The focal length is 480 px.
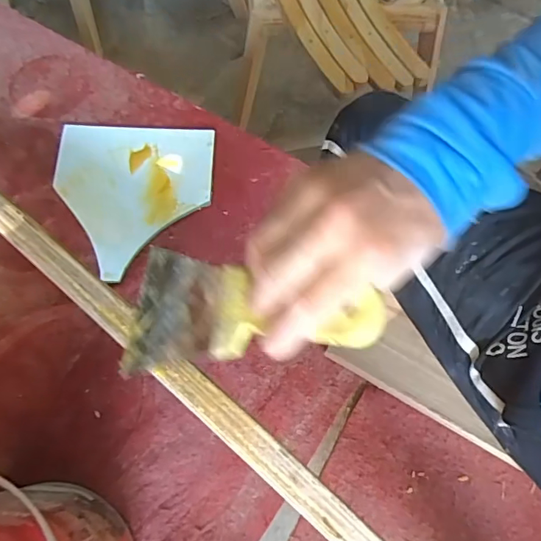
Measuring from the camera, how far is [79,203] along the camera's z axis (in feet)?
1.84

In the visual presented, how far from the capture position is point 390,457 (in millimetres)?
473

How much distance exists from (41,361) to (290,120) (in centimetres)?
115.1

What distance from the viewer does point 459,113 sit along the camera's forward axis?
0.26 m

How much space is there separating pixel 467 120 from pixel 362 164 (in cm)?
6.1

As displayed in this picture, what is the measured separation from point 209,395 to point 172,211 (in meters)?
0.27

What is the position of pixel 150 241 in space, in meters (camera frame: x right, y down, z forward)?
(-0.137, -0.033, 0.545)

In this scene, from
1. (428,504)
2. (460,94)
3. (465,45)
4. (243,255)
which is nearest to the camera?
(460,94)

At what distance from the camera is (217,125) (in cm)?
59.5

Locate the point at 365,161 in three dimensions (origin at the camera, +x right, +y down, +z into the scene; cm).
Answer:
(5.4, -6.2, 26.9)

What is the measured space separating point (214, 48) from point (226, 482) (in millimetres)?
1405

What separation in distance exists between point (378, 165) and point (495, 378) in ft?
0.73

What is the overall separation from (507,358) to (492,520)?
19.3cm

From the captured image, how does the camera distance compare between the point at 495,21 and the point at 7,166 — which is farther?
the point at 495,21

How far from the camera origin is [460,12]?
5.502 feet

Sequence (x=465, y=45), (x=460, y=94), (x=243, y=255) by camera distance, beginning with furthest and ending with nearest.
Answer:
(x=465, y=45) > (x=243, y=255) > (x=460, y=94)

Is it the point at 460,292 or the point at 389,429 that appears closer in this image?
the point at 460,292

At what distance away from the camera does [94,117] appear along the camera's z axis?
59.9 centimetres

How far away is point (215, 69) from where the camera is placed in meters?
1.51

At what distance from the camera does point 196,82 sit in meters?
1.51

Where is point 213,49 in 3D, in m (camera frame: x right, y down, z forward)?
(-0.182, -0.704, 1.521)

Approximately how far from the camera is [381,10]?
1.08 meters

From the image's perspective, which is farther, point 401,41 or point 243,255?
point 401,41
